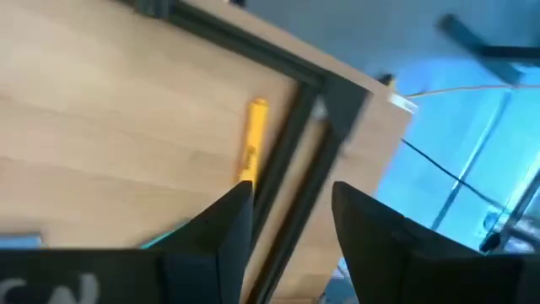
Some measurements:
[request] Looking at a see-through print of this image from the printed side, is the yellow marker near [257, 111] to the right or left of the black frame rail near [343, 95]?
[reply] left
[request] Which side of the yellow marker near [257, 111] is the black frame rail near [343, 95] on, left or right?
[reply] right
